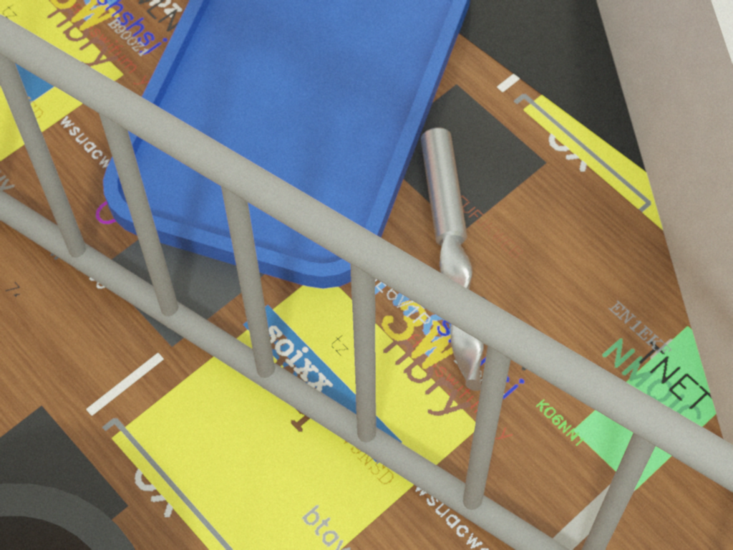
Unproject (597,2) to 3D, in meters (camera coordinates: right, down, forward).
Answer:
(0.102, -0.120, 0.621)

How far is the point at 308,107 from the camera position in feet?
1.947

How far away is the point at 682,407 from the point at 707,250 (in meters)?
0.062

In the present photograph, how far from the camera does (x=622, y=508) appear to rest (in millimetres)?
421

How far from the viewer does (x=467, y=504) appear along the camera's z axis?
0.500 metres

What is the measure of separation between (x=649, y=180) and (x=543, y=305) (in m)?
0.073

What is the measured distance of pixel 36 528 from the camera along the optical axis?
476mm

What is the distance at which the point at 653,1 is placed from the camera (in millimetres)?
537

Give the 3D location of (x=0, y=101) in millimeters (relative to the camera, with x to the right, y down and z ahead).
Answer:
(-156, -74, 600)

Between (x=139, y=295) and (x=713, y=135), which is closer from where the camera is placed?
(x=713, y=135)

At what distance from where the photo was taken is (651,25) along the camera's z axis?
1.787 ft

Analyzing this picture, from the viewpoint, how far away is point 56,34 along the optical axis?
0.617 m

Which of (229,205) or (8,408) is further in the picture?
(8,408)

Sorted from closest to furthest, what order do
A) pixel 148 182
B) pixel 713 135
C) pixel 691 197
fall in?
pixel 713 135 < pixel 691 197 < pixel 148 182

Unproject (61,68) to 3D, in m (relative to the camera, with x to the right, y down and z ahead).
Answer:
(-0.090, -0.061, 0.415)

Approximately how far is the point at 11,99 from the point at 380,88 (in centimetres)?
18.8

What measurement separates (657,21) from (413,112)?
107mm

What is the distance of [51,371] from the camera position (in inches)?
21.35

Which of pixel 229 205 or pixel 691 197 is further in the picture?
pixel 691 197

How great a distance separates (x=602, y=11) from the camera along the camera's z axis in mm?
615

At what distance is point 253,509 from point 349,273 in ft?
0.328

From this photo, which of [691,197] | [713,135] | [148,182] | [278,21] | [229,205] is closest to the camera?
[229,205]

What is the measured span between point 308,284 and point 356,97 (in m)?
0.090
